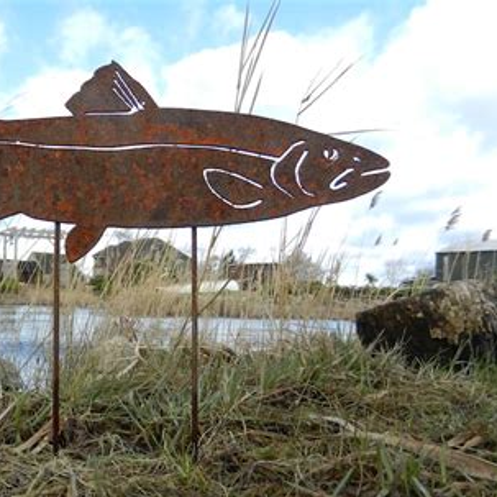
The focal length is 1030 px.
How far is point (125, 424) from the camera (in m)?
1.270
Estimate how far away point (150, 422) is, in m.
1.239
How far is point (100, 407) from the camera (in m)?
1.319
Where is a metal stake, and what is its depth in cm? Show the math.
Position in the image: (194, 345)
Endpoints: (194, 227), (194, 458)
Span in the image = 458 - 227 = 231 px
Real span ≈ 26.0 cm
Distance = focal length * real span / span in the image = 1030 * 26.0 / 231 = 115.9 cm
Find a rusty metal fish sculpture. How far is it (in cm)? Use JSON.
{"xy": [110, 166], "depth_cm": 116.6}
